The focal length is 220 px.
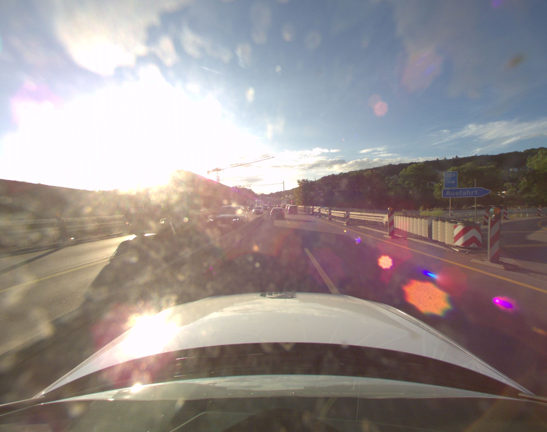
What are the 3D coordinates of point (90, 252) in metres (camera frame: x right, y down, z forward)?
(-6.71, 1.29, 8.27)

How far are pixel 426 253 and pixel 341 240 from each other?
132 inches

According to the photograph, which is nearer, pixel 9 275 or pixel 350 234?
pixel 9 275

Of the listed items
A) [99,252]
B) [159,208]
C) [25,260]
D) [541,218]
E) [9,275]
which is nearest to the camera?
[9,275]

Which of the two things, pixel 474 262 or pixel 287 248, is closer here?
pixel 474 262

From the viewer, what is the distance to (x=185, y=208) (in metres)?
13.9

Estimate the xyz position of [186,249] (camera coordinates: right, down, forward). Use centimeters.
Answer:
(-331, 123, 853)

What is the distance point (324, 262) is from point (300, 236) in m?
5.43

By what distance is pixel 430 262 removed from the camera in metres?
6.04

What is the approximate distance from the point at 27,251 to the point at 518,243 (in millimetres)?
19906

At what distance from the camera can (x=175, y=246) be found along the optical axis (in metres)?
9.24

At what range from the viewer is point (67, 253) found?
820 centimetres

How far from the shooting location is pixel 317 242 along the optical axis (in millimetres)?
9682

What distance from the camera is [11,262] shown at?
6.83 metres

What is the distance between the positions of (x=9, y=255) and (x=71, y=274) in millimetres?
4956

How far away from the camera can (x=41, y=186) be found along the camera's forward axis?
20.6m

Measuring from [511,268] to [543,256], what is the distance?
292 cm

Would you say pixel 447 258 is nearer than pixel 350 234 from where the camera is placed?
Yes

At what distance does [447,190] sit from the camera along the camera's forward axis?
1226cm

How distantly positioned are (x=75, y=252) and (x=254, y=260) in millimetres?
7018

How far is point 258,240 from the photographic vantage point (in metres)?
10.7

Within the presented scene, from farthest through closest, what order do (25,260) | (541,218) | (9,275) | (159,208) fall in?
(541,218), (159,208), (25,260), (9,275)

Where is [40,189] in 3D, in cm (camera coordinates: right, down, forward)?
(-2076, -237, 1997)
